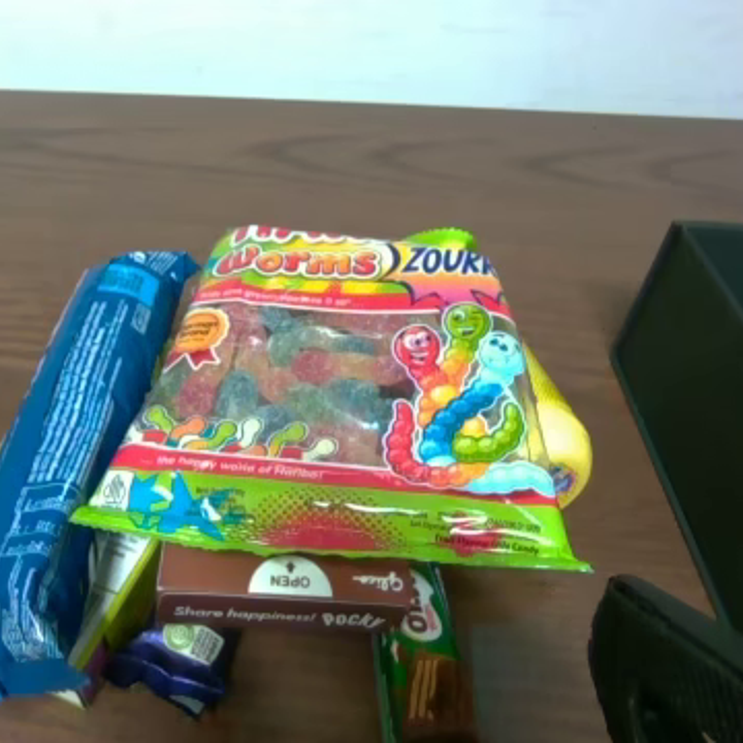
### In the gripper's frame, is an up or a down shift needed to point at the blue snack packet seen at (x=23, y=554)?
In the tool frame, pointing straight at the blue snack packet seen at (x=23, y=554) requires the gripper to move down.

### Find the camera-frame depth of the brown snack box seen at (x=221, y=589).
It's 7.5 inches away.

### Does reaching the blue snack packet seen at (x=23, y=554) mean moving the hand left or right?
Should be left.

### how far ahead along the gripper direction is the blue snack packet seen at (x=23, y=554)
The blue snack packet seen at (x=23, y=554) is 2.8 inches ahead.

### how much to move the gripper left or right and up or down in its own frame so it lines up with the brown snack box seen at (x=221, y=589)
To center the brown snack box seen at (x=221, y=589) on the tool axis, the gripper moves 0.6 inches to the left and 2.7 inches down.

